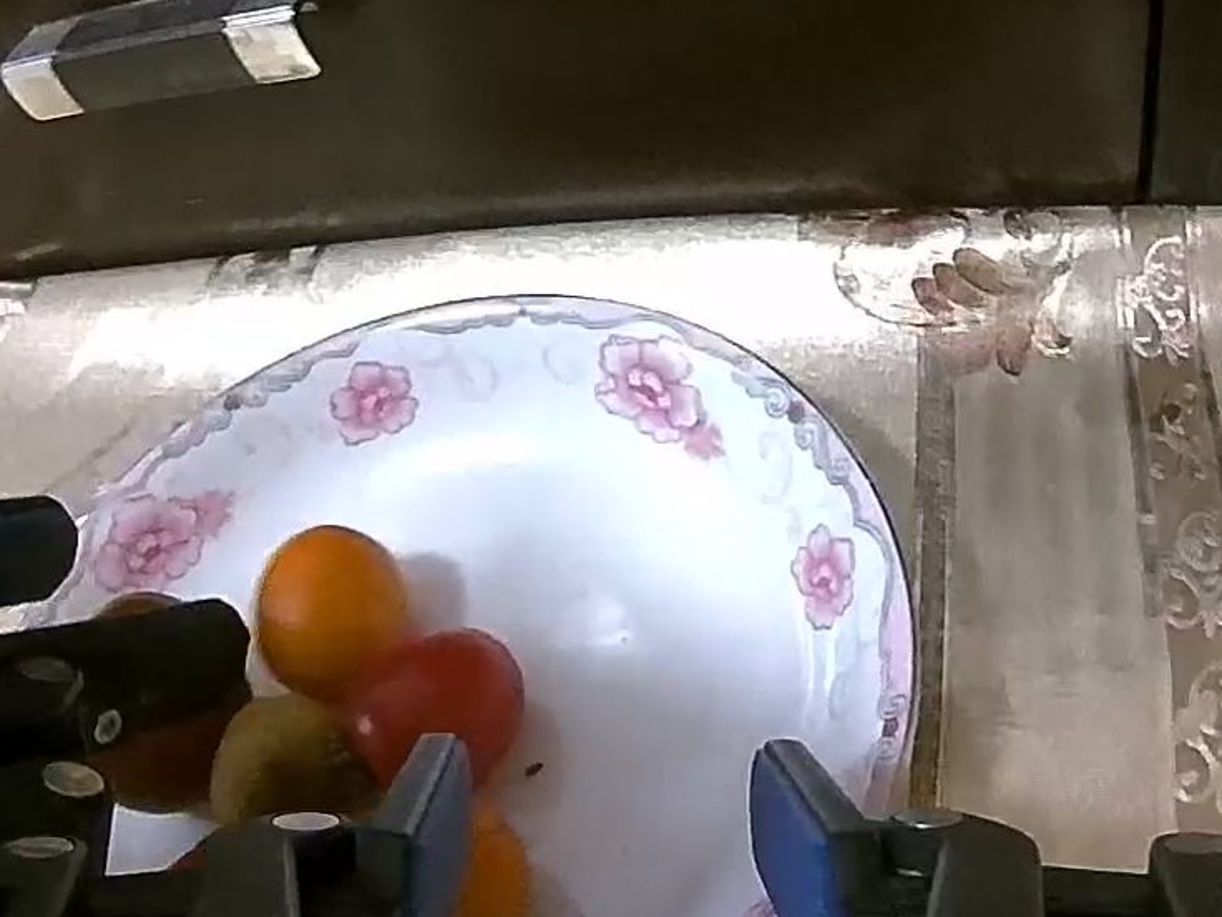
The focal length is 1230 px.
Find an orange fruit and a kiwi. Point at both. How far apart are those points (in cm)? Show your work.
Orange fruit: pixel (329, 608), depth ≈ 22.4 cm
Kiwi: pixel (289, 761), depth ≈ 20.6 cm
Offset in the image plane ≈ 2.6 cm
Depth offset = 22.4 - 20.6 = 1.8 cm
Total distance = sqrt(offset in the image plane^2 + depth offset^2) = sqrt(2.6^2 + 1.8^2) = 3.2 cm
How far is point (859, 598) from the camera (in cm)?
19.8
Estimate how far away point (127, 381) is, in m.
0.32
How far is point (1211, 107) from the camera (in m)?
0.23
